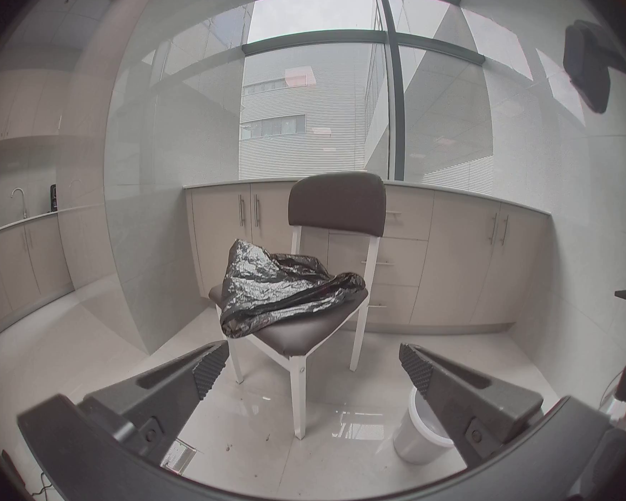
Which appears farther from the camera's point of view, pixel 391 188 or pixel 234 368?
pixel 391 188

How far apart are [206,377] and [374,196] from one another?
56.9cm

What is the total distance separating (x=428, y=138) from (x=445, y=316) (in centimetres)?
110.2

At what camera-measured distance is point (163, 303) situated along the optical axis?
2.508 feet

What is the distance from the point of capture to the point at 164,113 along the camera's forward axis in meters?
0.614

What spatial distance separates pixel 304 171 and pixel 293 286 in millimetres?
991

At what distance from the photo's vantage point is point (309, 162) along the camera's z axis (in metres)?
1.233

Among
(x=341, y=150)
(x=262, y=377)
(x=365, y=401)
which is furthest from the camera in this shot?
(x=341, y=150)

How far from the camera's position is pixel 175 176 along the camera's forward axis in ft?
2.559

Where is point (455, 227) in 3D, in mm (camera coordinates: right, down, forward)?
(634, -104, 700)

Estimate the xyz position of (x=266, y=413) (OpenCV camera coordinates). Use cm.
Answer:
(-16.5, 58.2, 51.3)

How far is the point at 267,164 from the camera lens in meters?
1.288

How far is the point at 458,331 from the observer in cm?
87.9

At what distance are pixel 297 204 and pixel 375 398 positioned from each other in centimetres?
82.3

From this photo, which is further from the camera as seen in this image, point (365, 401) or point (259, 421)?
point (365, 401)

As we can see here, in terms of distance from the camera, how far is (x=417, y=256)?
76.7 centimetres

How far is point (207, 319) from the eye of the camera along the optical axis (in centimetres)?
98.8

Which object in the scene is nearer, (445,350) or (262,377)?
(262,377)

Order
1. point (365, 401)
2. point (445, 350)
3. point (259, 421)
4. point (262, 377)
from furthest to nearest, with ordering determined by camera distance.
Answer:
point (445, 350) > point (262, 377) > point (365, 401) > point (259, 421)

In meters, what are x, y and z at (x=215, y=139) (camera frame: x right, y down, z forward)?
(-0.636, -0.732, 1.016)

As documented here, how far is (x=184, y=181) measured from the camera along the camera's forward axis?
846 millimetres

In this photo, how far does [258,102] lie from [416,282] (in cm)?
161.7

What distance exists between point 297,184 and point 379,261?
484 mm
